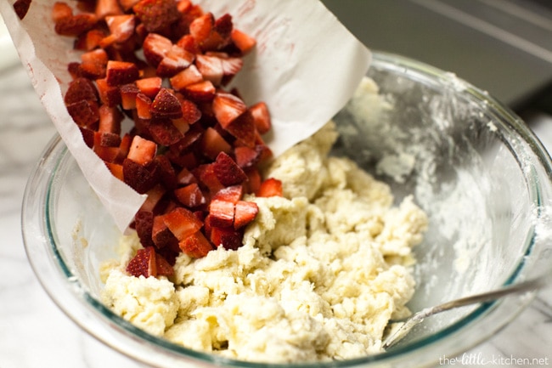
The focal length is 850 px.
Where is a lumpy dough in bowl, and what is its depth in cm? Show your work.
Location: (289, 269)
Edge pixels: (138, 325), (426, 218)
Apparent size = √((426 - 138)² + (325 - 218)²) = 307 px
Actual size ≈ 15.8 cm
Distance from the camera = focal length × actual size / apparent size = 850 × 15.8 / 307 = 43.7 cm
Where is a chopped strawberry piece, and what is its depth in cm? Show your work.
Location: (182, 223)
Edge pixels: (162, 215), (199, 229)
Apparent size = √((199 - 162)² + (229 - 215)²) = 40 px
Actual size ≈ 2.0 cm
Distance from the camera = focal length × actual size / apparent size = 850 × 2.0 / 40 = 42.5 cm
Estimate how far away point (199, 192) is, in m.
0.451
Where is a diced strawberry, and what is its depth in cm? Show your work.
Location: (76, 24)
Edge pixels: (55, 29), (97, 19)
Apparent size = √((97 - 55)² + (29 - 19)²) = 43 px
Actual size ≈ 2.4 cm
Distance from the camera = focal length × actual size / apparent size = 850 × 2.4 / 43 = 47.4 cm
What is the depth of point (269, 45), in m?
0.499
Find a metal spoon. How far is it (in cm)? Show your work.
Location: (461, 303)
Edge pixels: (383, 344), (549, 274)
Apparent size = √((549 - 383)² + (344 - 274)²) = 180 px
Actual size ≈ 8.1 cm
Distance from the camera = focal length × actual size / apparent size = 850 × 8.1 / 180 = 38.2 cm
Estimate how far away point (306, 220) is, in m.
0.479
